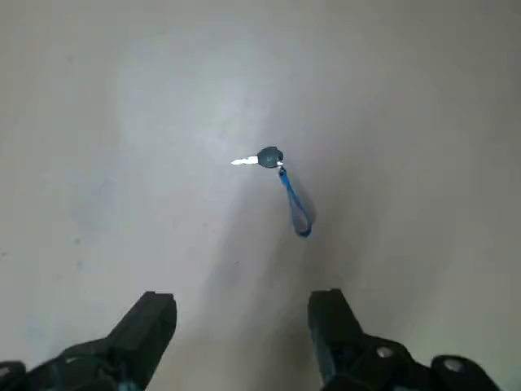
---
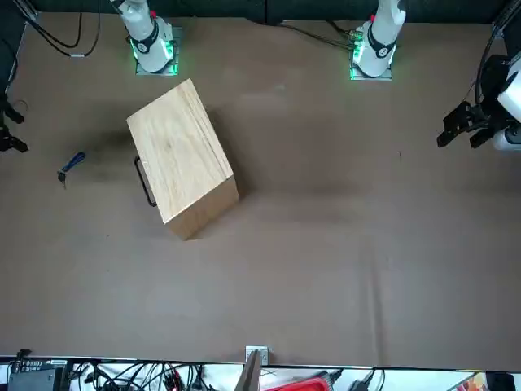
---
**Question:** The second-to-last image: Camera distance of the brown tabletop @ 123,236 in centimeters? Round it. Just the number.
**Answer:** 43

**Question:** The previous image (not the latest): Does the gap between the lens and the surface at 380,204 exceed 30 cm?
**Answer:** yep

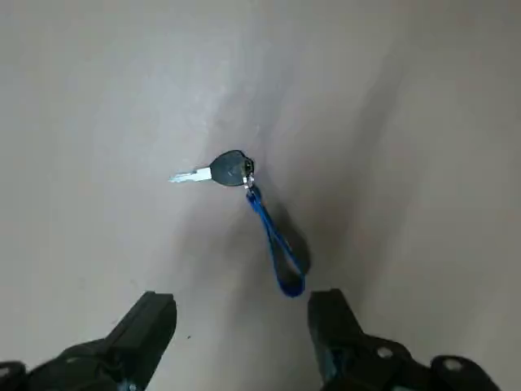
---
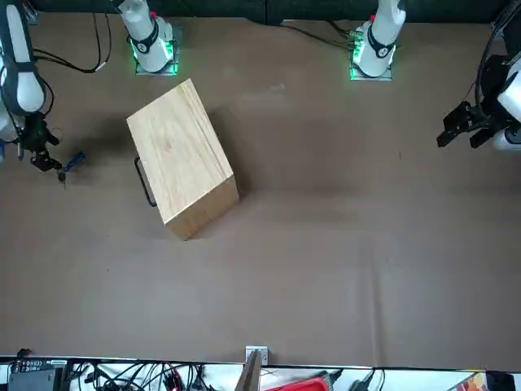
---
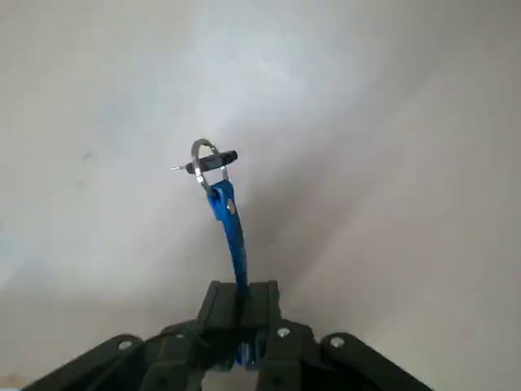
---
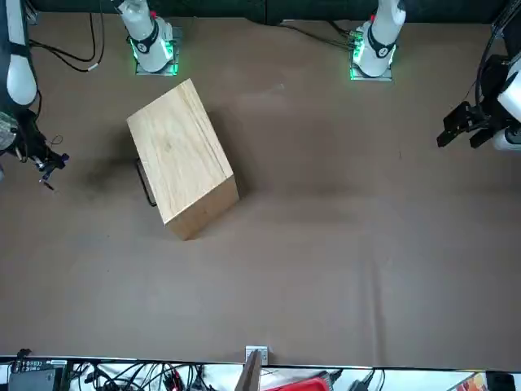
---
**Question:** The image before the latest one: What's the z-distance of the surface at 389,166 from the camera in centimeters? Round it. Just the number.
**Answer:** 35

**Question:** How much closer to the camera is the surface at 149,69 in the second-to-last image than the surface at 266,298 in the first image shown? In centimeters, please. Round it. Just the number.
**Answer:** 13

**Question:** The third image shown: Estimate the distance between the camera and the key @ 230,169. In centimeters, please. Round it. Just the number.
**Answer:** 25

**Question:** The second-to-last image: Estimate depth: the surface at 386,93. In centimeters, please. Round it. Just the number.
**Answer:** 33

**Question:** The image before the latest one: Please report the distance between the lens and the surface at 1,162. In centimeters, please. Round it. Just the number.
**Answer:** 33

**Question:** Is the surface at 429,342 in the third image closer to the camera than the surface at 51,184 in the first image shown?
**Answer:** yep

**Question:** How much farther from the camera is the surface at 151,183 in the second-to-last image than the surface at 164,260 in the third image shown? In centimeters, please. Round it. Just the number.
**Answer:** 8

